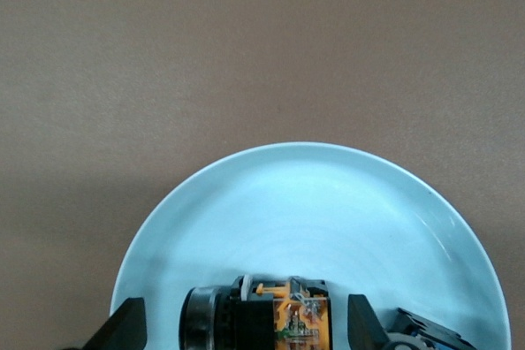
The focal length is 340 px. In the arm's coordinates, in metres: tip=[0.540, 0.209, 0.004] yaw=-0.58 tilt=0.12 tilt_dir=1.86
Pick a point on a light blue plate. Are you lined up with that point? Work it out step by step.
Light blue plate: at (331, 213)
Where the gripper would land: (249, 303)
Gap right in the image ≈ 0.040 m
Gap up in the image ≈ 0.042 m
Image right, in the arm's axes = (cos(yaw), sin(yaw)) = (cos(-0.58), sin(-0.58)) = (0.836, -0.548)
Image up, in the arm's axes = (-sin(yaw), cos(yaw)) = (0.548, 0.836)
Move = gap right · image right + gap up · image up = 0.040 · (0.836, -0.548) + 0.042 · (0.548, 0.836) = (0.056, 0.013) m
Goal = tip + move = (0.540, 0.209) + (0.056, 0.013) = (0.596, 0.222) m
Distance to move = √(0.056² + 0.013²) = 0.057 m
Lined up (within 0.02 m)? 0.057 ≥ 0.02, so no
